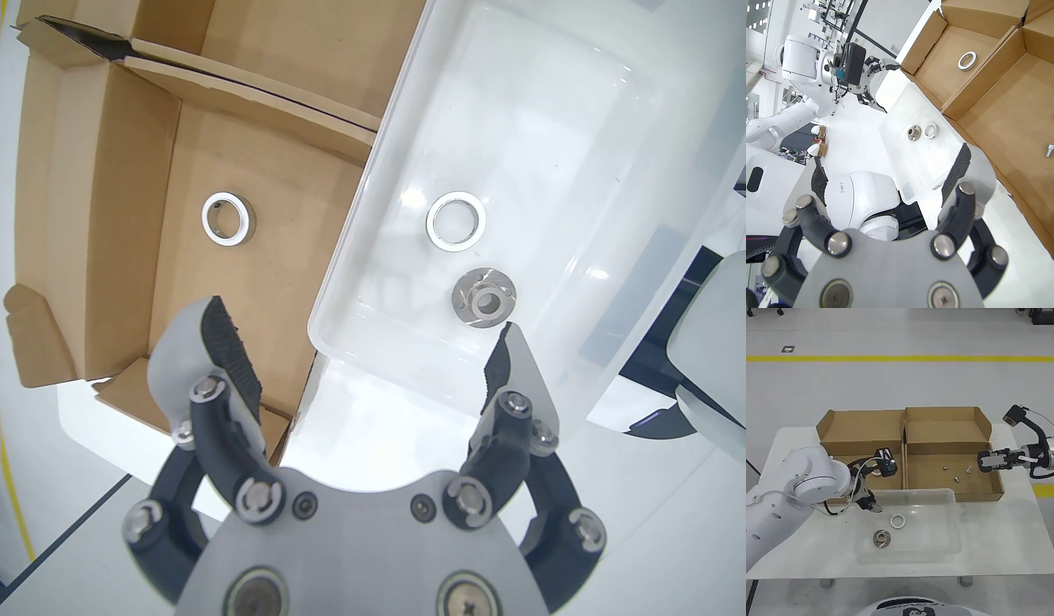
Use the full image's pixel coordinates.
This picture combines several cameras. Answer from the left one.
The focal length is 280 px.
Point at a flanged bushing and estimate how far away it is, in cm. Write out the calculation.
Location: (485, 298)
Edges: (455, 313), (513, 284)
Span in the image = √((513 − 455)² + (313 − 284)²) = 65 px
Real span ≈ 5.5 cm
Depth = focal length × real span / span in the image = 280 × 5.5 / 65 = 23.7 cm
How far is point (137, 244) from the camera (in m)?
0.28
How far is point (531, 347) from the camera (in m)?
0.26
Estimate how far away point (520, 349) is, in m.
0.10
